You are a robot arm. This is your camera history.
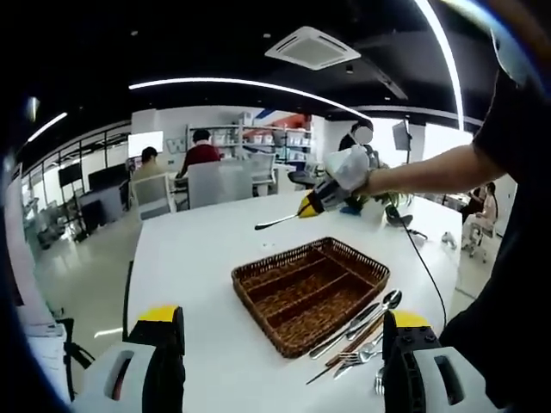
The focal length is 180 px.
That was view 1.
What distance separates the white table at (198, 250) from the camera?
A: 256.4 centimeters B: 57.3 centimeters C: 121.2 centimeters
B
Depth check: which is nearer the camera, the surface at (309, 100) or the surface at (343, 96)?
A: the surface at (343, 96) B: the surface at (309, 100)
A
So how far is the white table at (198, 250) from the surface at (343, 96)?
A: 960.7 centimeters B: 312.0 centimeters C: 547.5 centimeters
C
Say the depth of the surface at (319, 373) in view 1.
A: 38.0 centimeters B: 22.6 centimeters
B
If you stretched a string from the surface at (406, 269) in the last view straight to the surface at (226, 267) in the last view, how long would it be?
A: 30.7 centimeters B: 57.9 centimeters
B
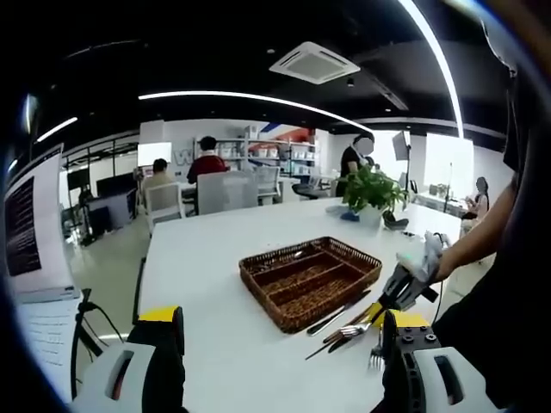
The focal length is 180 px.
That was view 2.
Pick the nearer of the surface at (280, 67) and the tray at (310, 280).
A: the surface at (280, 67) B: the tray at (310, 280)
B
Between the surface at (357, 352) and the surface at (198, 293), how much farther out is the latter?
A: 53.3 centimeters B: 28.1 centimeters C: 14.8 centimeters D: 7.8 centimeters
C
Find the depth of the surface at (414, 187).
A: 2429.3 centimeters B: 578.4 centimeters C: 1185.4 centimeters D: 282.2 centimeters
D
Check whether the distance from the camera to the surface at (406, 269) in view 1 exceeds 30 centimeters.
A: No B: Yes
B
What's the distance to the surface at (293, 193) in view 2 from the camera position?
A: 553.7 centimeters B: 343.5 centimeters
B
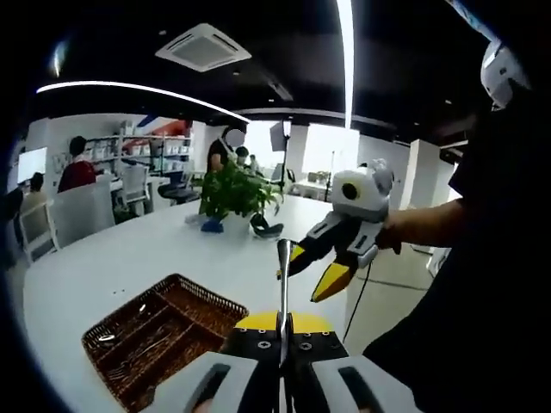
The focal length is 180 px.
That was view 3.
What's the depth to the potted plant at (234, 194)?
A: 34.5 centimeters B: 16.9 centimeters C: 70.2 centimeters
C
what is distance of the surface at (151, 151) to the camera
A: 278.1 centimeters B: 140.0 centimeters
A
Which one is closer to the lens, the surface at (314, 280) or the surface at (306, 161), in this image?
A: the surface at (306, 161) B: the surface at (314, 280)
B
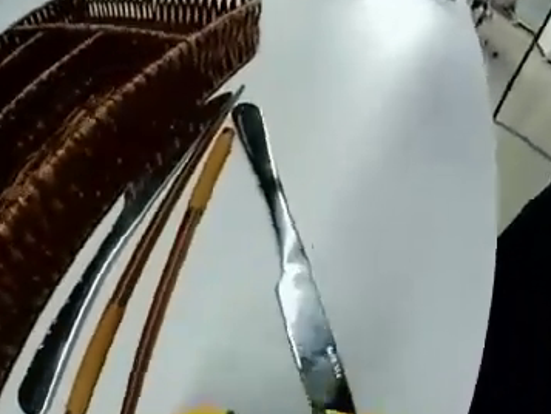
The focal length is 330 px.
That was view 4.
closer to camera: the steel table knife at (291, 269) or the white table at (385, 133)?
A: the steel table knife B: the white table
A
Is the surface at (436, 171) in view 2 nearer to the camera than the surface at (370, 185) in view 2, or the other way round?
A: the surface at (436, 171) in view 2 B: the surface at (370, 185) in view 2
B
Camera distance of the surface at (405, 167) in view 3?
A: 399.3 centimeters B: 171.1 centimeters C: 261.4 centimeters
A
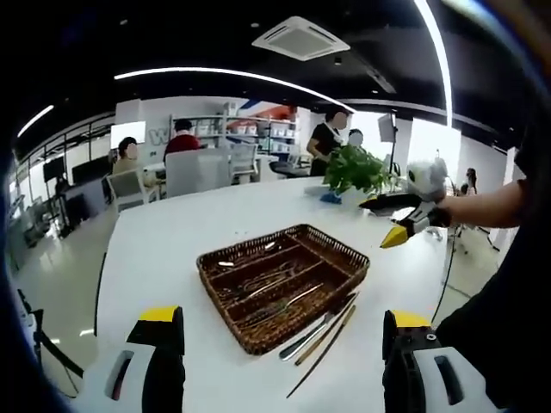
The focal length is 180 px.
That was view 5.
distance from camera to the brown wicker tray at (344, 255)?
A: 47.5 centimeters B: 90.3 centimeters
A
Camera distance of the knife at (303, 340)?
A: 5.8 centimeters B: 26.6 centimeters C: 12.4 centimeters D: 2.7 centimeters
B
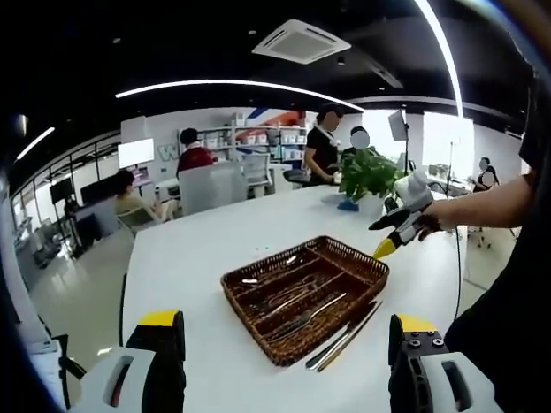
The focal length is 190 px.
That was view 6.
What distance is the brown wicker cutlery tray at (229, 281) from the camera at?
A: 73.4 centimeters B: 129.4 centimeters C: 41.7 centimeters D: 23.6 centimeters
C
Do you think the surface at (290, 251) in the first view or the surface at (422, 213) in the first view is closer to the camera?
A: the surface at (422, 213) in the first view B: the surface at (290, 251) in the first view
B
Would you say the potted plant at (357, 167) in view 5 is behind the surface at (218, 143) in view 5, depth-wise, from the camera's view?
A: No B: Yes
A
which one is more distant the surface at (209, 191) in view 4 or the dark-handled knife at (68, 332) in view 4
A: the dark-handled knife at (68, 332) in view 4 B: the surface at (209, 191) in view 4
B
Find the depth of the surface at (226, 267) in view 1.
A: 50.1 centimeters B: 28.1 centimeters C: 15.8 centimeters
A
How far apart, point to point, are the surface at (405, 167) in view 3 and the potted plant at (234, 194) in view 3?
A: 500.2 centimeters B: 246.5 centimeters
A
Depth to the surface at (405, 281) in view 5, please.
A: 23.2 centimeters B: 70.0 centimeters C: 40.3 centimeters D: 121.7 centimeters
C
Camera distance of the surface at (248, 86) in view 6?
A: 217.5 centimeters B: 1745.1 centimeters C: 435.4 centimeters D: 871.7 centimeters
C
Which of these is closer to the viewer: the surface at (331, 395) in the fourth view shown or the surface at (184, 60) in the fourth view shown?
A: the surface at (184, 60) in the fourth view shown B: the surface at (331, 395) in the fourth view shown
B
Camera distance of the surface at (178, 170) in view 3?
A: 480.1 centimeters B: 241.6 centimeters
A
